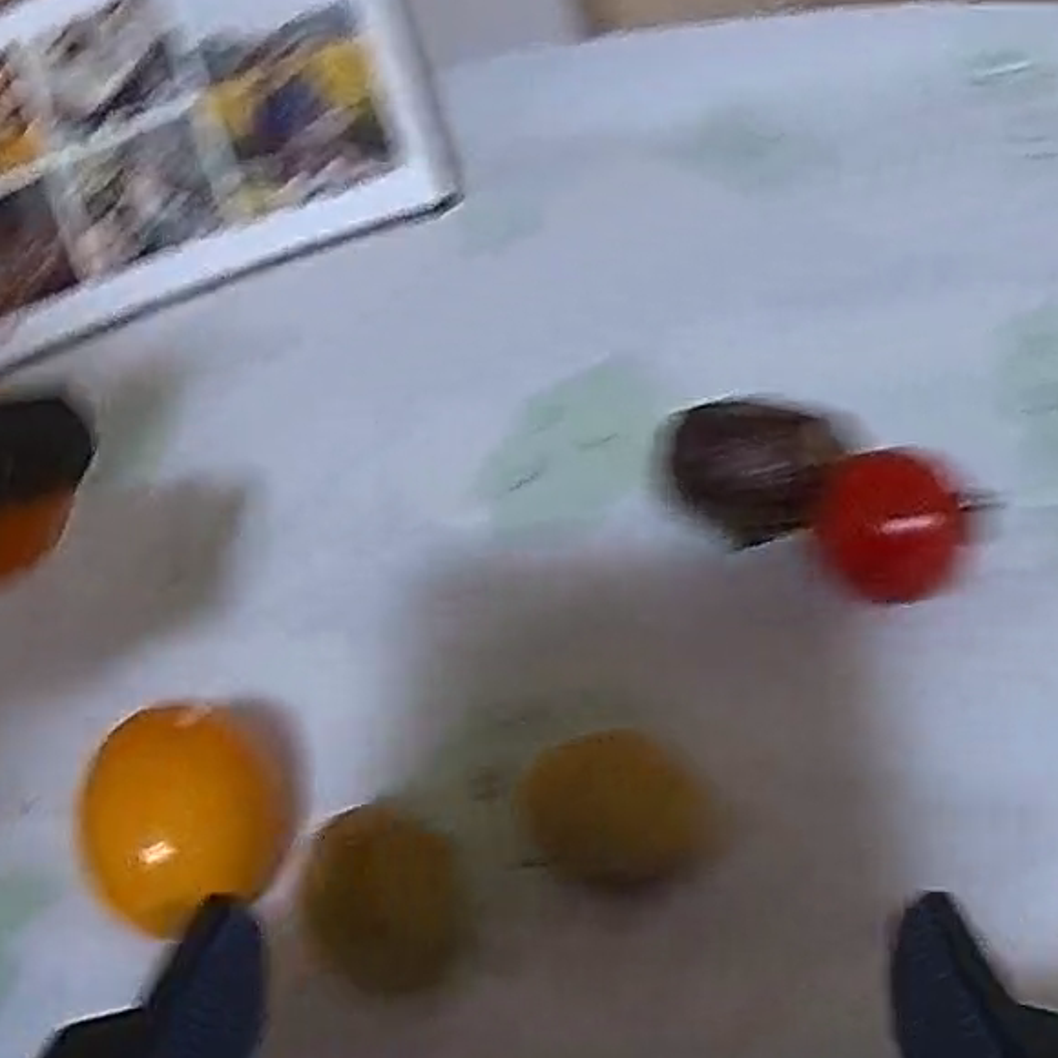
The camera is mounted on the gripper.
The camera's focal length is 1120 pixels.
The tomato at (889, 515) has a depth from the camera of nineteen centimetres.
The span of the tomato at (889, 515) from edge to edge is three centimetres.
The 3D distance between the tomato at (889, 515) and the orange fruit at (179, 812) comes to thirteen centimetres.
